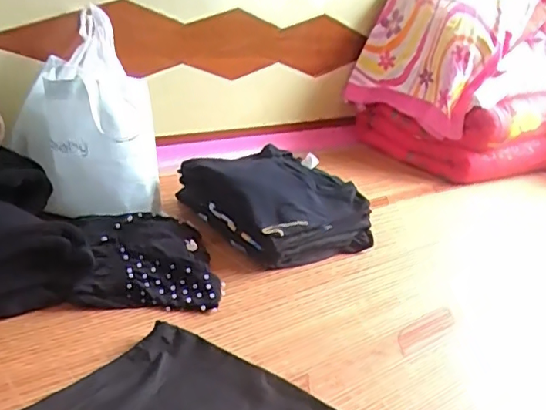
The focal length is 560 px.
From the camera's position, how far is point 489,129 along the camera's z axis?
5.159 ft

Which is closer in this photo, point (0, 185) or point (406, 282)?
point (0, 185)

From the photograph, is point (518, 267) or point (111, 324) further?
point (518, 267)

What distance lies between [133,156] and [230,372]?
44.5cm

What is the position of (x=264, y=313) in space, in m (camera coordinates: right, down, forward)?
(-0.014, 0.168, 0.873)

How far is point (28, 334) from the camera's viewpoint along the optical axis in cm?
74.8

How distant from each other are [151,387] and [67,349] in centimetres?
13.8

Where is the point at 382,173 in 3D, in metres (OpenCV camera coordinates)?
(0.323, -0.092, 1.670)

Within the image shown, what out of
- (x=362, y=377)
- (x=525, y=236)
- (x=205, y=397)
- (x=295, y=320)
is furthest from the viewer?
(x=525, y=236)

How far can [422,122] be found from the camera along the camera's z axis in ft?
5.175

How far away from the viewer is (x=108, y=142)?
0.941 metres

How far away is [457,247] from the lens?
1.222 m

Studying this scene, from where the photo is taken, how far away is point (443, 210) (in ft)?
4.639

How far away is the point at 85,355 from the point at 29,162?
378mm

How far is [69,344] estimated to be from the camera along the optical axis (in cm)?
74.1

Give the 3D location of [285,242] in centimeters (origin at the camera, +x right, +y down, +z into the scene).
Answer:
(2.2, 6.5, 98.8)

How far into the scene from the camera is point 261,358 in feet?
2.530

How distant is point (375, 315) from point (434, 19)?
1046 millimetres

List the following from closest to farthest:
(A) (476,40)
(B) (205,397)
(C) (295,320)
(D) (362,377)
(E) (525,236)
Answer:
(B) (205,397), (D) (362,377), (C) (295,320), (E) (525,236), (A) (476,40)

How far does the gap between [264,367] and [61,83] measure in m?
0.561

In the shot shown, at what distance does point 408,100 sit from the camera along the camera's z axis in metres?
1.610

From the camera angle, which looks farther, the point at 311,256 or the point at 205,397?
the point at 311,256

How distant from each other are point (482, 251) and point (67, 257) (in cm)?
85.2
